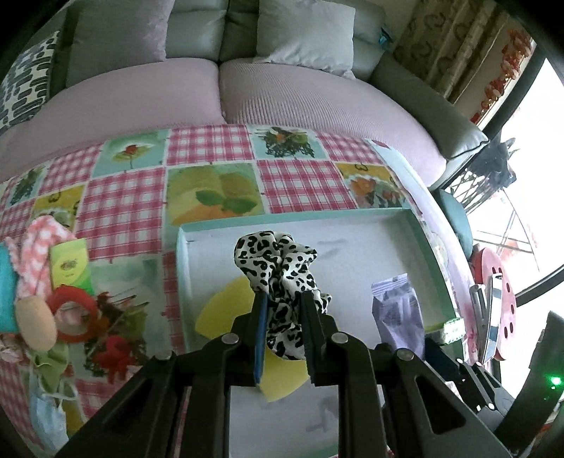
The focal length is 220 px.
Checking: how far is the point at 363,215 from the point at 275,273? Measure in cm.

16.6

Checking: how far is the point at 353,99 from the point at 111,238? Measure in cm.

66.5

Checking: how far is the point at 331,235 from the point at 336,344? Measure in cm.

18.1

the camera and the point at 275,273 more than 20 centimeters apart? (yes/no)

No

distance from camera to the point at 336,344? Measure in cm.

7.4

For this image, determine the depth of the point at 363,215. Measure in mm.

248

